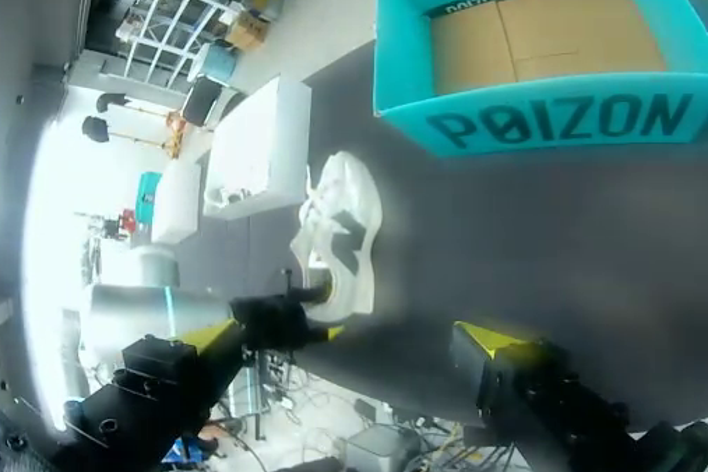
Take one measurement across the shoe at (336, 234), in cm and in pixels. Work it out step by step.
Real size ~ 27.7 cm
Edges: (328, 321), (344, 153)
Size in pixels = sqrt((344 - 328)**2 + (321 - 153)**2) = 169 px
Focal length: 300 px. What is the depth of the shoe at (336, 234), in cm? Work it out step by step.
Distance from the camera = focal length * real size / size in pixels = 300 * 27.7 / 169 = 49.2 cm
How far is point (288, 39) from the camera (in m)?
2.40
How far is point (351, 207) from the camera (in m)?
0.47
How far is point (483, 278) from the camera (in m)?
0.36
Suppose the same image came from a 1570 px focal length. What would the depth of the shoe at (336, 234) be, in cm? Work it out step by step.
Distance from the camera = focal length * real size / size in pixels = 1570 * 27.7 / 169 = 257.3 cm
